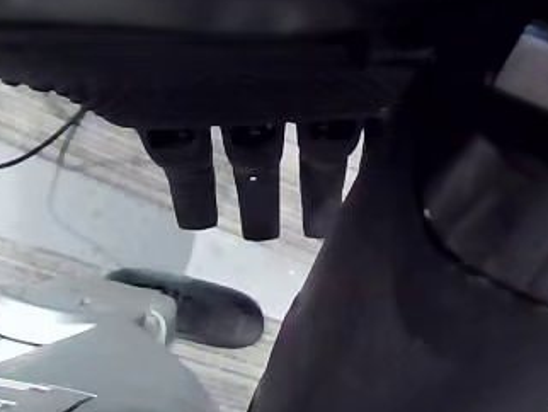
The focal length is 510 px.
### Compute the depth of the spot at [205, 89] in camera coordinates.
73 millimetres

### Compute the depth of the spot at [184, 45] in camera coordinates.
60 millimetres

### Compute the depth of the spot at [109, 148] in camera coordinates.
637 millimetres

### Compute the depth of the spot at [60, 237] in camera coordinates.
635 millimetres

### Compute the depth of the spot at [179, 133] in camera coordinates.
117 millimetres

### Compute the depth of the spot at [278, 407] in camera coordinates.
81 millimetres

